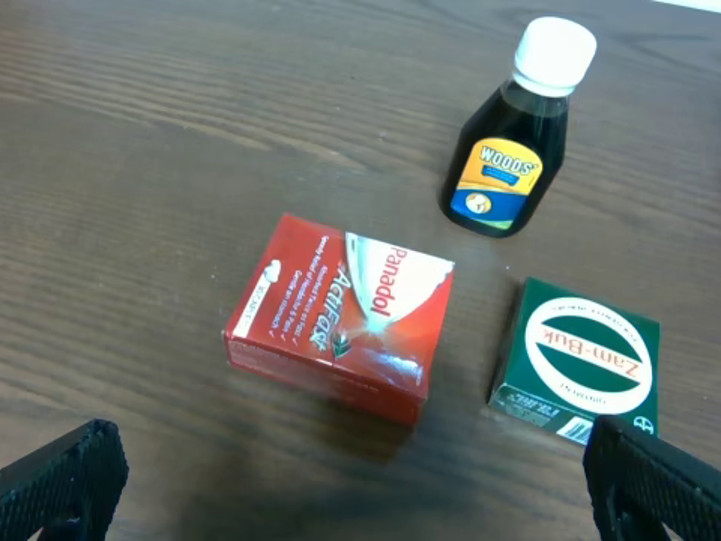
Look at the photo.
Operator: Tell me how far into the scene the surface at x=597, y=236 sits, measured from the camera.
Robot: 296 mm
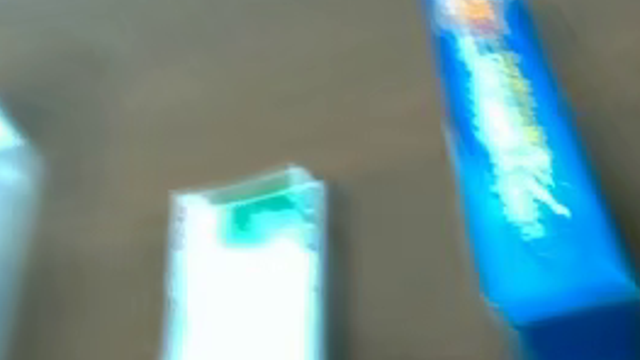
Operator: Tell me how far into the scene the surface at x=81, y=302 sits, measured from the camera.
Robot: 325 mm
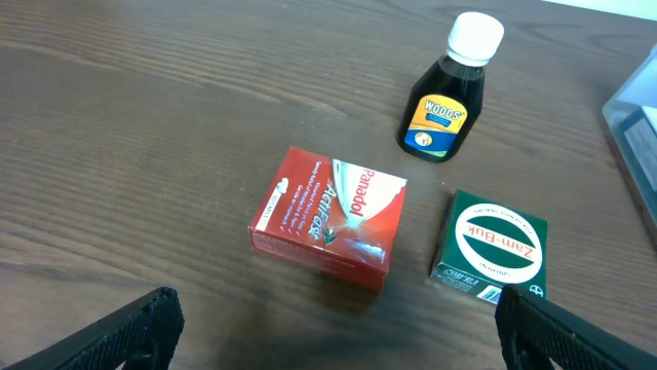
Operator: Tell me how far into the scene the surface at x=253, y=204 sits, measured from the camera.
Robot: 243 mm
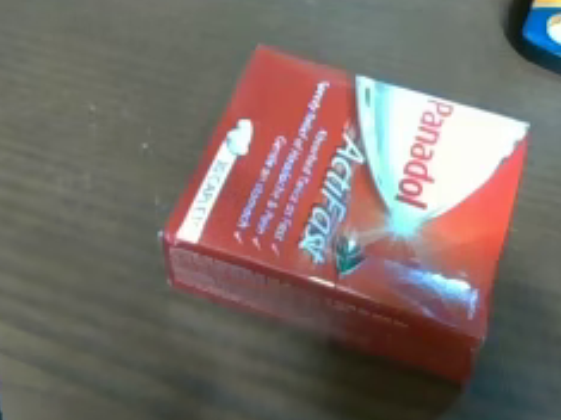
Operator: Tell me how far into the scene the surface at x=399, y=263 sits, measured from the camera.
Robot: 200 mm
